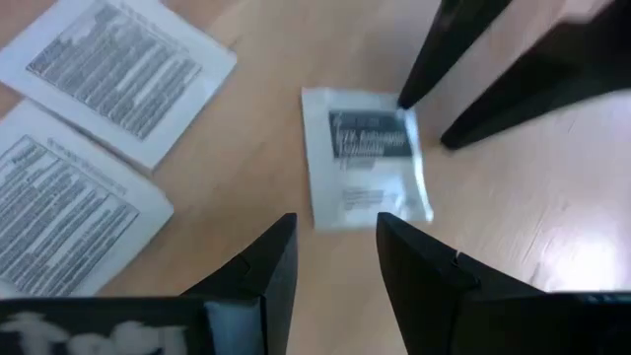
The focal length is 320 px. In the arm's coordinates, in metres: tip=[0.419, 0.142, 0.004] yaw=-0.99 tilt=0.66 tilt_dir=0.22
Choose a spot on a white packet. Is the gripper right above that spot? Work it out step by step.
White packet: at (365, 158)
Going straight down, the gripper lands at: (332, 233)
Offset right in the image ≈ 0.014 m
Offset up in the image ≈ 0.030 m
Image right, in the arm's axes = (cos(yaw), sin(yaw)) = (cos(-0.99), sin(-0.99)) = (0.549, -0.836)
Image up, in the arm's axes = (-sin(yaw), cos(yaw)) = (0.836, 0.549)
Move = offset right · image right + offset up · image up = 0.014 · (0.549, -0.836) + 0.030 · (0.836, 0.549) = (0.033, 0.005) m
New position = tip + move = (0.419, 0.142) + (0.033, 0.005) = (0.452, 0.147) m
Length of the move = √(0.033² + 0.005²) = 0.033 m
Lined up (within 0.02 m)? 0.033 ≥ 0.02, so no
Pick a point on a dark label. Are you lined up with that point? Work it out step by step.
Dark label: at (369, 133)
Going straight down, the gripper lands at: (332, 233)
Offset right in the image ≈ 0.016 m
Offset up in the image ≈ 0.041 m
Image right, in the arm's axes = (cos(yaw), sin(yaw)) = (cos(-0.99), sin(-0.99)) = (0.549, -0.836)
Image up, in the arm's axes = (-sin(yaw), cos(yaw)) = (0.836, 0.549)
Move = offset right · image right + offset up · image up = 0.016 · (0.549, -0.836) + 0.041 · (0.836, 0.549) = (0.043, 0.009) m
New position = tip + move = (0.419, 0.142) + (0.043, 0.009) = (0.462, 0.151) m
Length of the move = √(0.043² + 0.009²) = 0.044 m
Lined up (within 0.02 m)? 0.044 ≥ 0.02, so no
